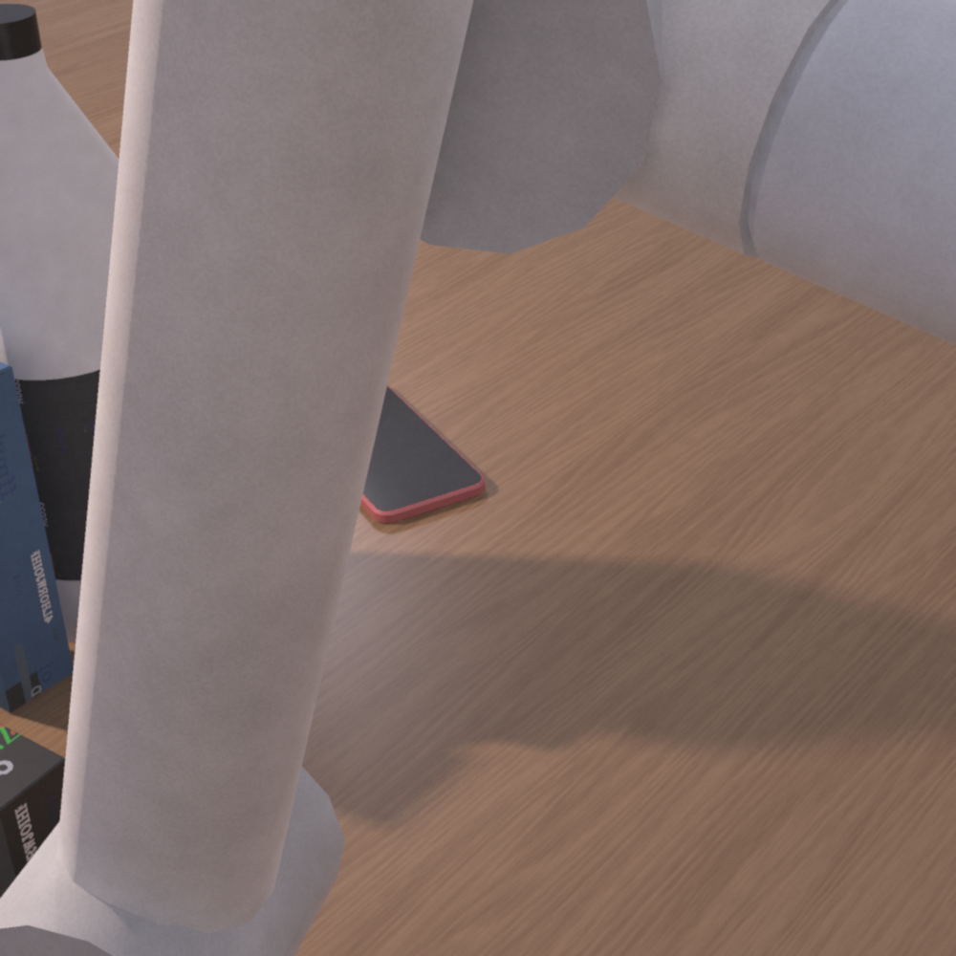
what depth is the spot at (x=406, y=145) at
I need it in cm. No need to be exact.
29 cm
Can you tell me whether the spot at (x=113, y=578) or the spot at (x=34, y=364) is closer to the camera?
The spot at (x=113, y=578)
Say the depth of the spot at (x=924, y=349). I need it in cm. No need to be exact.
106 cm
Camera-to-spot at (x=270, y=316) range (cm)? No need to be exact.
30 cm
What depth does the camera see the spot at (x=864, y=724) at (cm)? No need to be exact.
75 cm
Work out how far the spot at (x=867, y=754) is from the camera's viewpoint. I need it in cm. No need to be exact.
73 cm
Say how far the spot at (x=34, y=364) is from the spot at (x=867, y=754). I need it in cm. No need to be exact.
42 cm
